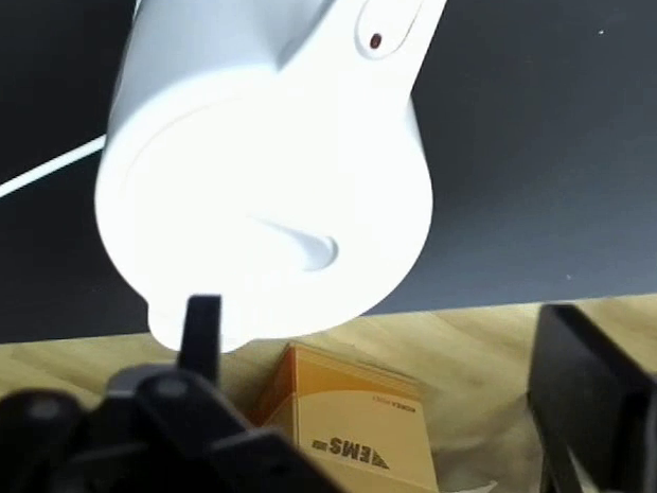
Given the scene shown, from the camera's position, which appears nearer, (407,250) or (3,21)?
(407,250)

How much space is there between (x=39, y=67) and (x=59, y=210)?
0.10 meters

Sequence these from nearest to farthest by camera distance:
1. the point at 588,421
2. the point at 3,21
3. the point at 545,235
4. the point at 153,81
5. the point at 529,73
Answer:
the point at 588,421
the point at 153,81
the point at 3,21
the point at 529,73
the point at 545,235

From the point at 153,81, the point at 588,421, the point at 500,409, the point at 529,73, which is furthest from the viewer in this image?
the point at 500,409

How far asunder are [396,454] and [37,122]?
4.215 ft

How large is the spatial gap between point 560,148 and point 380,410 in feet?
4.13

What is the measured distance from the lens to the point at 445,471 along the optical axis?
2.05 metres

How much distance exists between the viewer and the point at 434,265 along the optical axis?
21.34 inches

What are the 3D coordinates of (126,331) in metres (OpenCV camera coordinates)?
(-0.153, 0.064, 0.574)

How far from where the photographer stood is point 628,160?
497 millimetres

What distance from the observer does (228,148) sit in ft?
0.85

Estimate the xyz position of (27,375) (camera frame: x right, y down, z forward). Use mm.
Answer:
(-707, 304, 1756)

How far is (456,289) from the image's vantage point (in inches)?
21.95

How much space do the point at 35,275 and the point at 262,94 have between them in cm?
34.7

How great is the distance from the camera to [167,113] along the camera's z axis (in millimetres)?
255

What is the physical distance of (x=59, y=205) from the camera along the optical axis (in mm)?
495

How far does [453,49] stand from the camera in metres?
0.44

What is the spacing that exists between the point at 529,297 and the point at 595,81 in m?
0.17

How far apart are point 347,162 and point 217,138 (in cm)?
4.4

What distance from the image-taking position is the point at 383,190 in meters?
0.27

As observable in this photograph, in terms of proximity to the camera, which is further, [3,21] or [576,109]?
[576,109]

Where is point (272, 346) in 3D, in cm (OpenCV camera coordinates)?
(-12.7, 22.3, 173.1)

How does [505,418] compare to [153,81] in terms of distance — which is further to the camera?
[505,418]
